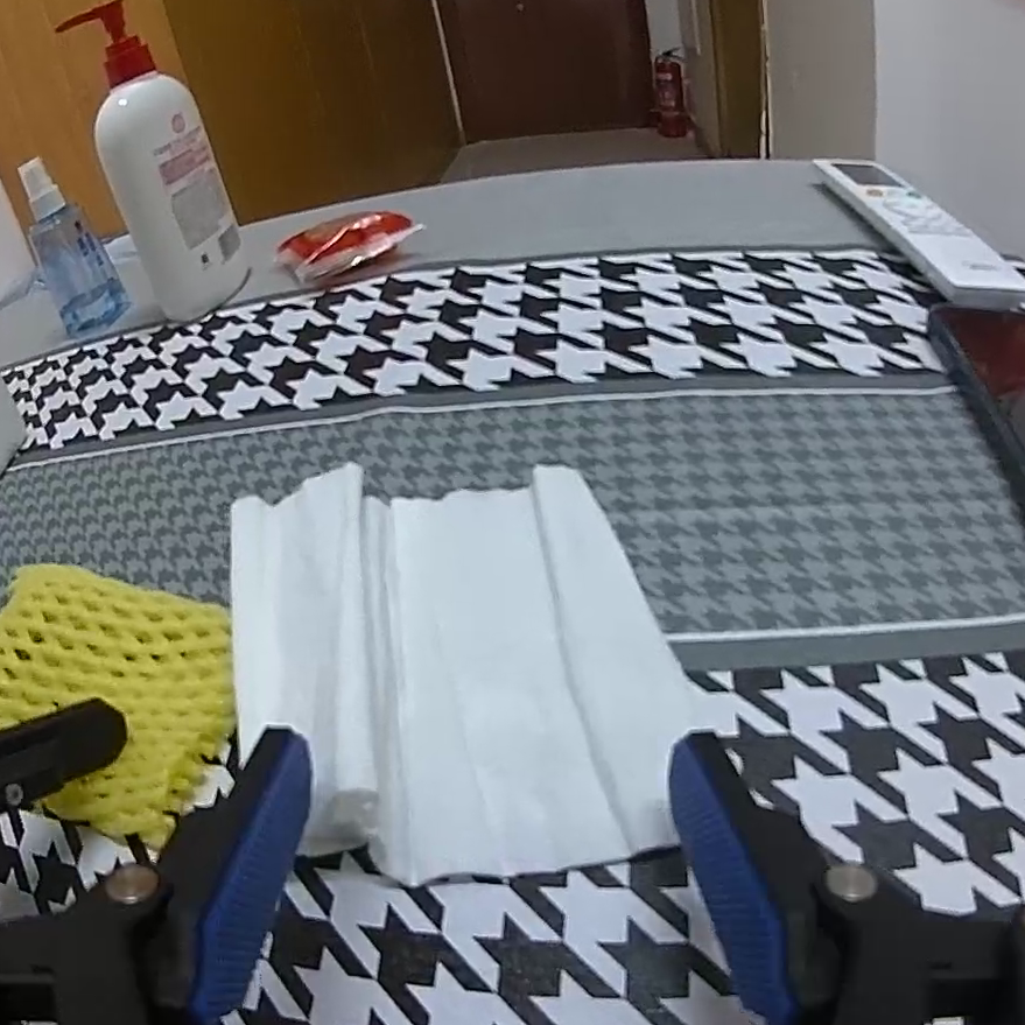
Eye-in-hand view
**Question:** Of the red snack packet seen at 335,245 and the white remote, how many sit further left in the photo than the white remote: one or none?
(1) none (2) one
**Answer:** 2

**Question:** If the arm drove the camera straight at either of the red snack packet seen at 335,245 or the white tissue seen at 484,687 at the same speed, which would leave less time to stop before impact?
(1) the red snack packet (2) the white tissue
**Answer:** 2

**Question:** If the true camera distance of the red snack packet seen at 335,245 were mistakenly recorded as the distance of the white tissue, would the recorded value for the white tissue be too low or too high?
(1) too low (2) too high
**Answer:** 2

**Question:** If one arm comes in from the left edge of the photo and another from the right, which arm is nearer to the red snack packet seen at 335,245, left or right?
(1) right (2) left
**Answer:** 2

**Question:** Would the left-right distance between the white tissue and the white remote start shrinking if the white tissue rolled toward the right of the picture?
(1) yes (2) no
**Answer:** 1

